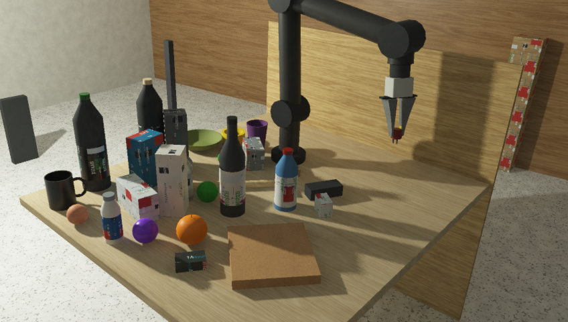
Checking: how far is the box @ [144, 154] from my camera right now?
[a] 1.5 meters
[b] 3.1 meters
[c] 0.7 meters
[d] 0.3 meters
a
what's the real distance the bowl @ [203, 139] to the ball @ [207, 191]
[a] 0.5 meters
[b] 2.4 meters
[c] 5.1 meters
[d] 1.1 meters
a
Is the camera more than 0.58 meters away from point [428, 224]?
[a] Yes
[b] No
a
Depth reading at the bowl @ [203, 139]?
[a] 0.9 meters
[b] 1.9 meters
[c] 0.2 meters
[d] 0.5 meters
b
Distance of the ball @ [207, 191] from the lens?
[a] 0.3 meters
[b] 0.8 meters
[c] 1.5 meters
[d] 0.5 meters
c
